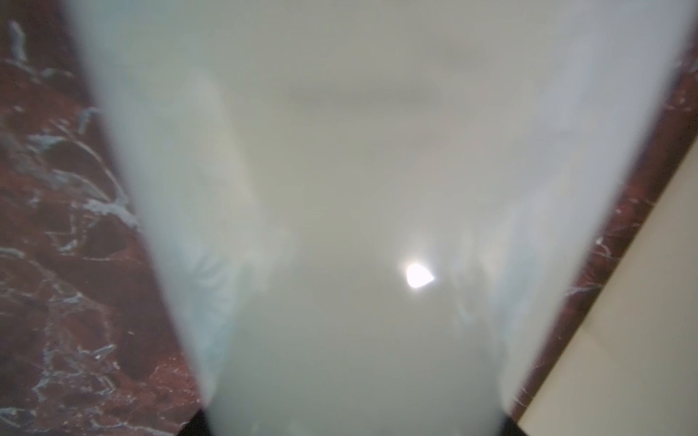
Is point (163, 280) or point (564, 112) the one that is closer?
point (564, 112)

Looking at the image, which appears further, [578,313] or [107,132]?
[578,313]

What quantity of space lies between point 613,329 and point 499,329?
2.05 inches

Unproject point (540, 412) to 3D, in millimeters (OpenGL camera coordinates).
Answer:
(107, -101, -135)

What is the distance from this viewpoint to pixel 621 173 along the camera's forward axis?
0.265ft

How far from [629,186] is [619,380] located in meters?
0.107

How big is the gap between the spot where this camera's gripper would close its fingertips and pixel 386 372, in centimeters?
3.6

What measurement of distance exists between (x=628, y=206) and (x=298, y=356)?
5.51 inches

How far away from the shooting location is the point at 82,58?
67 millimetres

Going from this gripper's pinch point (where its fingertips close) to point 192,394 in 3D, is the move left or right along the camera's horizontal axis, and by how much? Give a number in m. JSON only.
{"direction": "left", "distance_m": 0.081}

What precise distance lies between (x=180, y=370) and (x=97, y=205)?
0.081 metres

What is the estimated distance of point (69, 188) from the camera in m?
0.081

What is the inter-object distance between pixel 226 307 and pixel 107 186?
5.8 cm

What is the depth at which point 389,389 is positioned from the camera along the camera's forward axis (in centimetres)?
12.4

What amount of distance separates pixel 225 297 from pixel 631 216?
0.155 m

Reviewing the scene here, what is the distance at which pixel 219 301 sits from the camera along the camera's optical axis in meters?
0.100

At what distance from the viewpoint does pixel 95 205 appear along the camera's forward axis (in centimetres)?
8.4

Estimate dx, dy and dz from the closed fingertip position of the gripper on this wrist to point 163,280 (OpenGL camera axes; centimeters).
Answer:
(-7.4, 2.7, -0.2)

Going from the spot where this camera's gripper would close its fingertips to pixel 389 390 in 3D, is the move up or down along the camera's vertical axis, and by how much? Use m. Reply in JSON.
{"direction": "down", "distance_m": 0.032}

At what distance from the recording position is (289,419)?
0.067m

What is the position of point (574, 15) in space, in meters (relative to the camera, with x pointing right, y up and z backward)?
(0.059, 0.049, -0.063)

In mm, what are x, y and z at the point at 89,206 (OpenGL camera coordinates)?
(-89, 4, -84)

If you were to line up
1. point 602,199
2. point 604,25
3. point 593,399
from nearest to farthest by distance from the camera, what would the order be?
point 604,25
point 602,199
point 593,399

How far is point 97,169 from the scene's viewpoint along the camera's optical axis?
0.259ft

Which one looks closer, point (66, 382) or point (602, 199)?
point (602, 199)

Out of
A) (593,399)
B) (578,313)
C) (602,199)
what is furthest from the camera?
(593,399)

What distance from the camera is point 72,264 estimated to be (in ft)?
0.307
